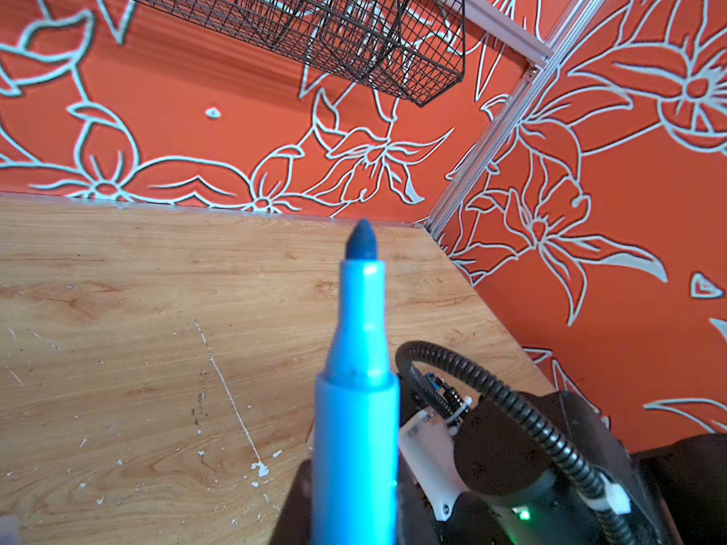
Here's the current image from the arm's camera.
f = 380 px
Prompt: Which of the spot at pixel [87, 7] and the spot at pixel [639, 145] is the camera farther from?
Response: The spot at pixel [639, 145]

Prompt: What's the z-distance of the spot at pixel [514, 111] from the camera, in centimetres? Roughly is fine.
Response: 80 centimetres

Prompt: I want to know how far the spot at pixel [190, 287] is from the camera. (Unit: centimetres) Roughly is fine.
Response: 46 centimetres

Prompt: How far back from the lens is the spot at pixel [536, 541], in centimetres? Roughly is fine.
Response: 19 centimetres

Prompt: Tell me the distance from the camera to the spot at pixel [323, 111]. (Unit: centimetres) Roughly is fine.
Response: 59 centimetres

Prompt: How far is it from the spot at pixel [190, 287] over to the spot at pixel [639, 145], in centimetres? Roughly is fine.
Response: 74 centimetres

